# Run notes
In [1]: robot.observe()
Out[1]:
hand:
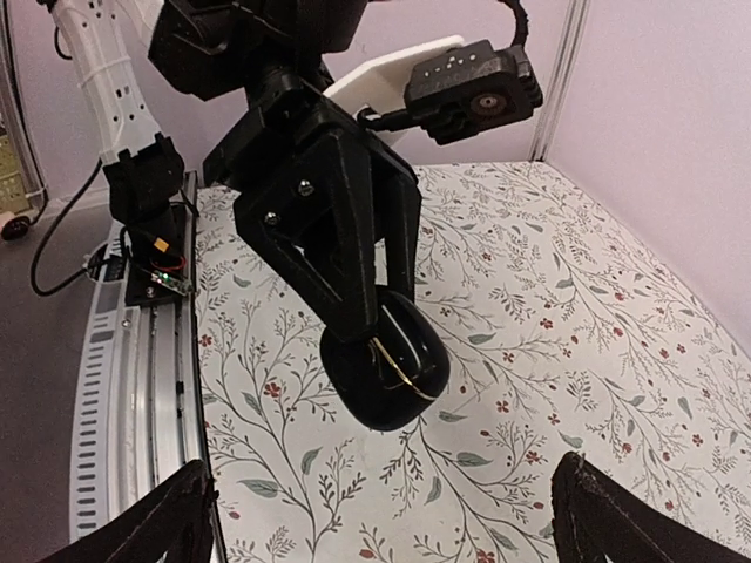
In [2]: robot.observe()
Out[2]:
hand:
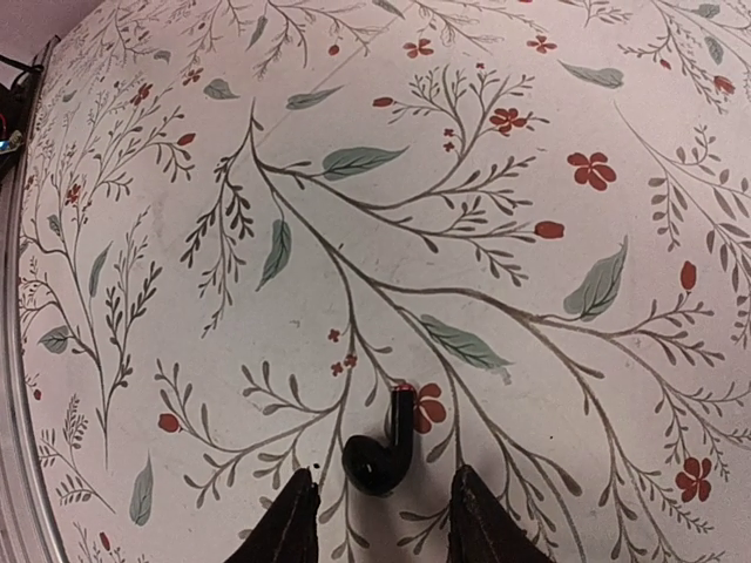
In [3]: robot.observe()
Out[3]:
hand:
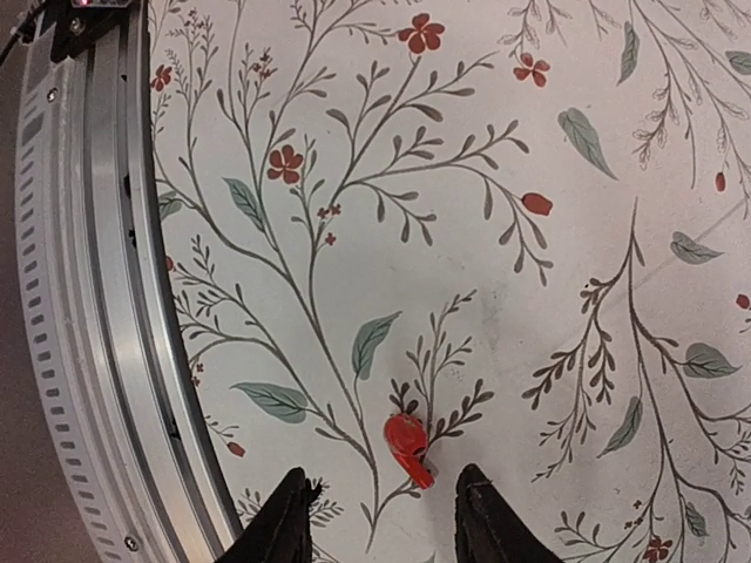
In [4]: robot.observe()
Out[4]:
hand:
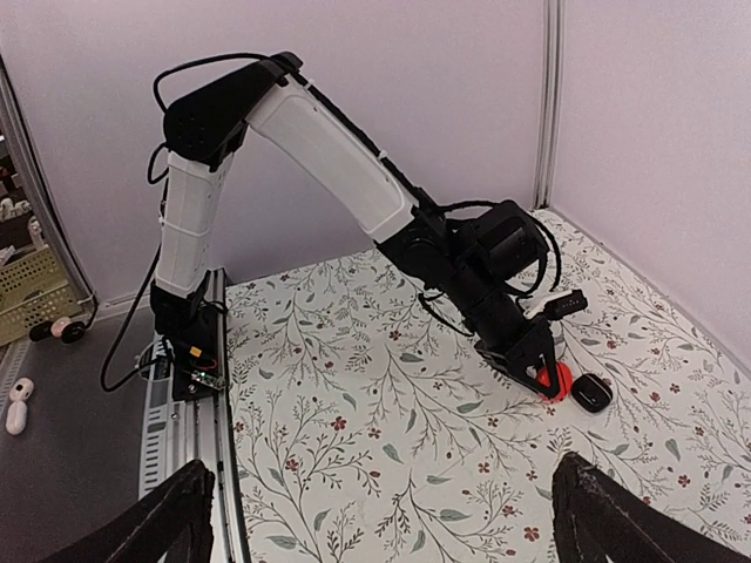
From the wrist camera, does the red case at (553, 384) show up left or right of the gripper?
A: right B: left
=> A
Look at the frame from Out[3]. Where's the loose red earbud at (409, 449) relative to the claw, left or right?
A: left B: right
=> B
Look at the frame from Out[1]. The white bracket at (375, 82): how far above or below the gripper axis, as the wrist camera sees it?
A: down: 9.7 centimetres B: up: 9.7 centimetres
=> B
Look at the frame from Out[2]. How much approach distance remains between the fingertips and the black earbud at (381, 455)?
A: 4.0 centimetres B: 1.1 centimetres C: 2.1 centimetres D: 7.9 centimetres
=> B
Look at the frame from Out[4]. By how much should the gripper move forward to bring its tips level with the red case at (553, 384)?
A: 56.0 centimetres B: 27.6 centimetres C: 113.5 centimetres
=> B
